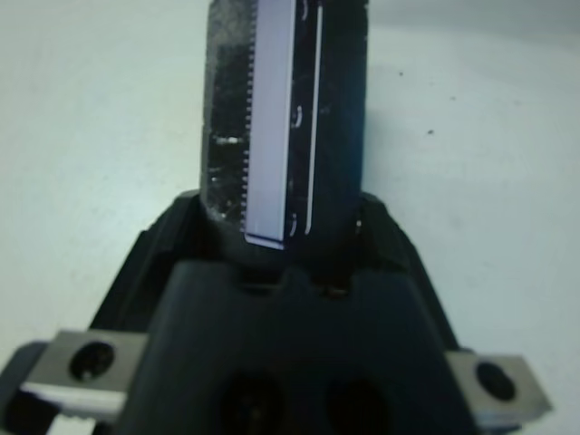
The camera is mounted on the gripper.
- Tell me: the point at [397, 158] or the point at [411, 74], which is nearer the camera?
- It looks like the point at [397, 158] is nearer.
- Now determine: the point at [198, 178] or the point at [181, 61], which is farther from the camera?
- The farther one is the point at [181, 61].
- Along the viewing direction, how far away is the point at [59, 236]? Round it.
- That's 5 in.
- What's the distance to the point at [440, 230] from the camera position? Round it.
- Its depth is about 5 in.
